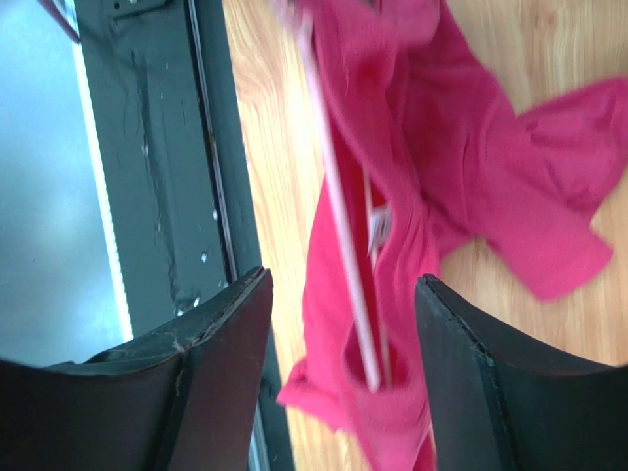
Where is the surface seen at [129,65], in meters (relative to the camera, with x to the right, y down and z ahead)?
(-0.181, -0.168, 0.427)

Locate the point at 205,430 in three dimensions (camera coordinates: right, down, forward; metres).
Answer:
(-0.022, 0.039, 0.086)

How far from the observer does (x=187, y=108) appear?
16.52 inches

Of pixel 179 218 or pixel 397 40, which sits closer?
pixel 397 40

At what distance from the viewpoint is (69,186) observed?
0.460 meters

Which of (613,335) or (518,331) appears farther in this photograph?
(613,335)

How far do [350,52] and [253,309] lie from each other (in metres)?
0.107

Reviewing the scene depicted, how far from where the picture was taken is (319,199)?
0.375m

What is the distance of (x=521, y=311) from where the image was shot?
351 millimetres

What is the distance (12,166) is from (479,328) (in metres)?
0.540

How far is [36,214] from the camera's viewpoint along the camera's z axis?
0.476 metres

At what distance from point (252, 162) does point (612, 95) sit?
309mm

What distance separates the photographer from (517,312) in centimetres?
35.2

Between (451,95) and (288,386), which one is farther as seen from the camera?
(288,386)

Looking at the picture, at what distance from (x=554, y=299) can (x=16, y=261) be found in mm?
547

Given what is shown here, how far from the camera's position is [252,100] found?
0.401 metres

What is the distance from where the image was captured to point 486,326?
0.301 ft
